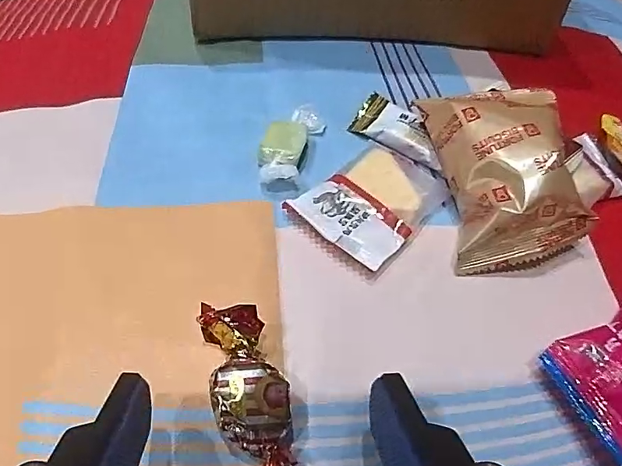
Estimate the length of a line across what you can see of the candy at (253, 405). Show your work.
Real size ≈ 2.2 cm
Edge pixels: (213, 412), (289, 400)
Size in pixels = √((289 − 213)² + (412 − 400)²) = 77 px
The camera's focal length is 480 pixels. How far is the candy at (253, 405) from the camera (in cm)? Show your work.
Depth = focal length × real size ÷ size in pixels = 480 × 2.2 ÷ 77 = 13.7 cm
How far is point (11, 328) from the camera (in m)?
0.156
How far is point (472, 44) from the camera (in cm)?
25.6
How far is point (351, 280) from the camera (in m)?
0.168
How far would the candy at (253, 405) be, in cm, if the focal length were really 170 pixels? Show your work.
Depth = focal length × real size ÷ size in pixels = 170 × 2.2 ÷ 77 = 4.9 cm
